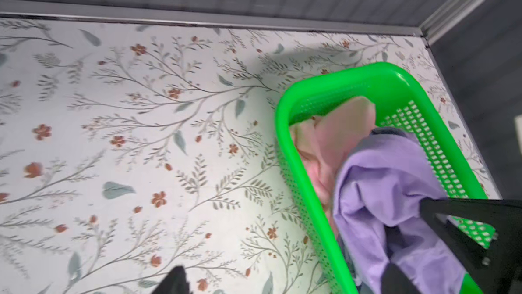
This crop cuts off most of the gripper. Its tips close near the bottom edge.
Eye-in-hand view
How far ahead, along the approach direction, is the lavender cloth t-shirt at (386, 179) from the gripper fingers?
175 mm in the pointing direction.
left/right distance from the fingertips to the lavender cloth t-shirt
107 mm right.
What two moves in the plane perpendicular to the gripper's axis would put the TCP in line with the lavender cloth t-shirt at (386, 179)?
Move the gripper 107 mm right and 102 mm down.
